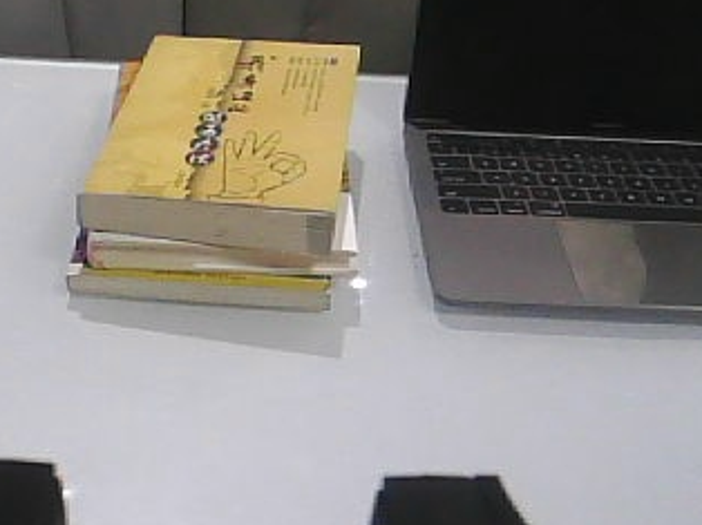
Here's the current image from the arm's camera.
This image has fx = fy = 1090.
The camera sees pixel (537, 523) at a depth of 20.7 inches.
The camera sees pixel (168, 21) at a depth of 43.3 inches.
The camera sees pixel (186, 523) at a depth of 19.7 inches.
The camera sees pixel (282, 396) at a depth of 22.6 inches.
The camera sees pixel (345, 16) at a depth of 42.3 inches.
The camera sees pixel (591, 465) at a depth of 22.0 inches.
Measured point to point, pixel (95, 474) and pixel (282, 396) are 4.3 inches apart.
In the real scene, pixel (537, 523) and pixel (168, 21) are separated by 28.9 inches, point to point.
